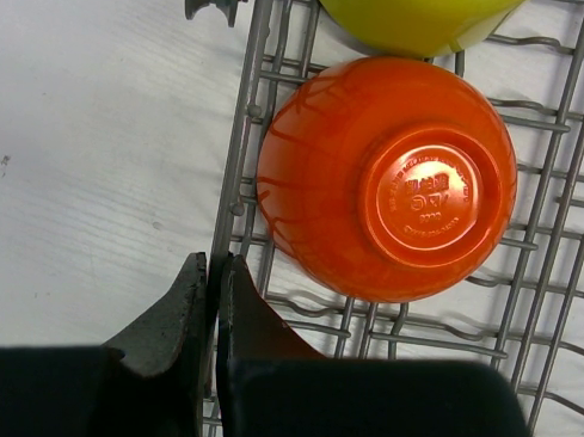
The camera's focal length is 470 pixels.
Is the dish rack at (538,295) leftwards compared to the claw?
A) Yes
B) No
B) No
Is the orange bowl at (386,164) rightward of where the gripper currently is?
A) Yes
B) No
A) Yes
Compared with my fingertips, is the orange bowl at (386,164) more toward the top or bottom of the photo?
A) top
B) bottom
A) top
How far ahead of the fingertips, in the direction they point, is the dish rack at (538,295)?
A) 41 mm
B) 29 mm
A) 41 mm
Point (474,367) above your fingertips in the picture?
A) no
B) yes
A) no
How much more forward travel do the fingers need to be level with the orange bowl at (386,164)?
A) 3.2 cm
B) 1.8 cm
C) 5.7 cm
A) 3.2 cm
